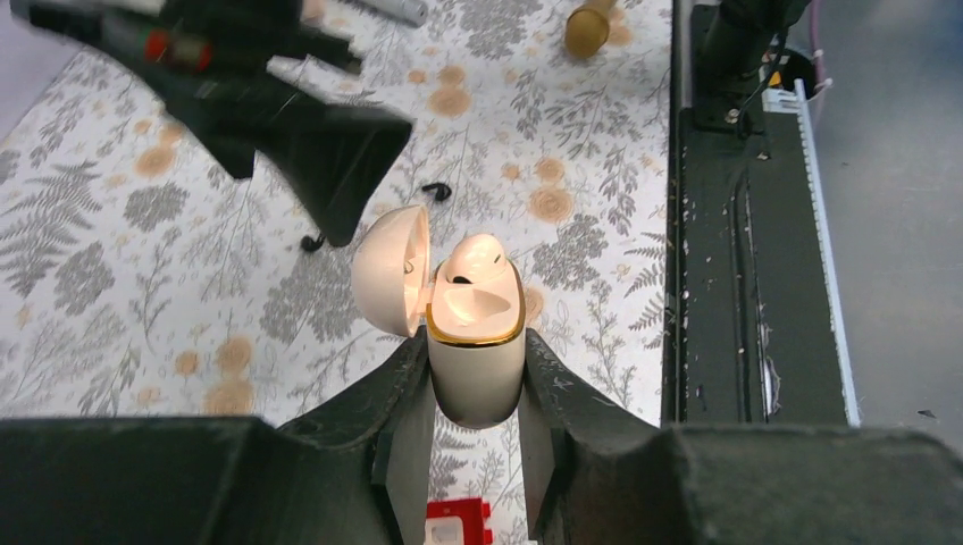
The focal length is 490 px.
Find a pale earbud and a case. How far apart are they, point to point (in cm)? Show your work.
Pale earbud: pixel (479, 260), depth ≈ 12.6 cm
Case: pixel (472, 312), depth ≈ 11.0 cm
Offset in the image plane ≈ 1.2 cm
Depth offset = 12.6 − 11.0 = 1.6 cm
Straight-line distance = √(offset in the image plane² + depth offset²) = √(1.2² + 1.6²) = 2.0 cm
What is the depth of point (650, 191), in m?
0.470
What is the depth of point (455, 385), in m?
0.105
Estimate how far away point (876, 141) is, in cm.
48.8
